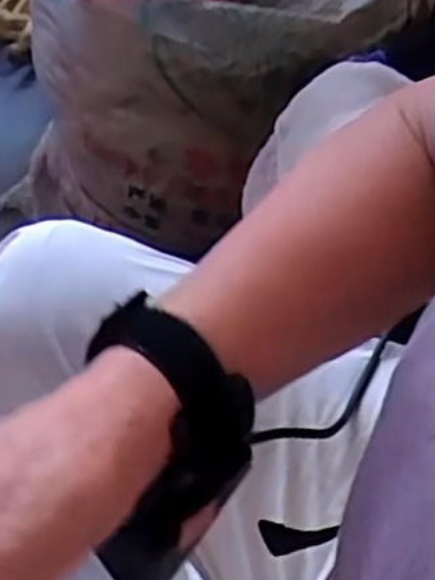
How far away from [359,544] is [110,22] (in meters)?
0.568

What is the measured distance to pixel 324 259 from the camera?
0.314 m

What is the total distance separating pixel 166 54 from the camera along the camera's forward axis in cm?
73.0

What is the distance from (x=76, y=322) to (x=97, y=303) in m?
0.015

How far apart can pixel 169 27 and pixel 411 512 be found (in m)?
0.547

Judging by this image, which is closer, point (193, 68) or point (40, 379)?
point (40, 379)

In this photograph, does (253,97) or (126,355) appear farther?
(253,97)

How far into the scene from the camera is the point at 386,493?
0.867ft

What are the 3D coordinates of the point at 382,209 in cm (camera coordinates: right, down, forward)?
(6.5, -3.2, 32.2)

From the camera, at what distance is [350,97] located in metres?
0.623

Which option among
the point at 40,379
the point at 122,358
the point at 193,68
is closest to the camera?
the point at 122,358

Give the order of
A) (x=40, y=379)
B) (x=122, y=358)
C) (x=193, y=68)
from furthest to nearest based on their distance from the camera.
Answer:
(x=193, y=68) → (x=40, y=379) → (x=122, y=358)

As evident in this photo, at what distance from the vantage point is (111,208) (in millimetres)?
950

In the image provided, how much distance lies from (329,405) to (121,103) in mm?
475

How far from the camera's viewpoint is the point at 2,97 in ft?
3.847

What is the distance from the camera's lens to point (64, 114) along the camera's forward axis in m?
0.877

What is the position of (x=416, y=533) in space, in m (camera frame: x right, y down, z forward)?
(0.058, 0.070, 0.242)

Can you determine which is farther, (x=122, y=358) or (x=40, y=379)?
(x=40, y=379)

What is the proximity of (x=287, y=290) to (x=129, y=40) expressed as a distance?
495 mm

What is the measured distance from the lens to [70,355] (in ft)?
1.477

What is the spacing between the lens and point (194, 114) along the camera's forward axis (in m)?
0.802

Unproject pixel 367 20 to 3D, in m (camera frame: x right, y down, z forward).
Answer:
(0.141, -0.254, 0.751)

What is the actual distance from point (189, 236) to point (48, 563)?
0.737 m
